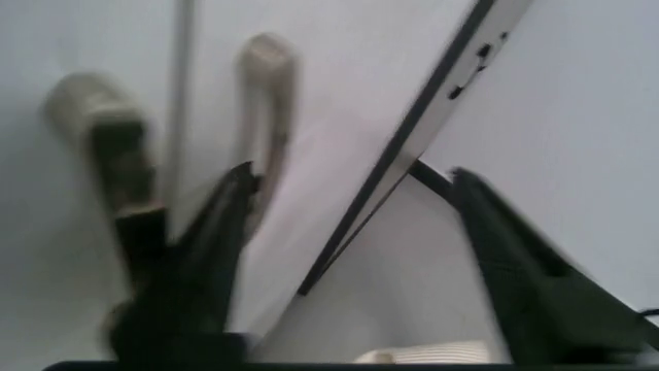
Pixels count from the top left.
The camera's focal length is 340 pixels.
From the camera, how far is the spot at (x=590, y=99)? Roughly is fine.
35 in.
Please tell me the depth of the spot at (x=575, y=106) as seen from the camera. Roughly is fine.
36 in.
What's the range from the camera to the spot at (x=559, y=182)? Roughly is fine.
39 in.
How far into the scene is the spot at (x=562, y=196), counting from the camera? Roughly is fine.
40 in.
Check: the spot at (x=576, y=226) nearer than 20 in to camera?
No.
What's the distance to the spot at (x=568, y=114) from the camera position? Roughly is fine.
36 in.
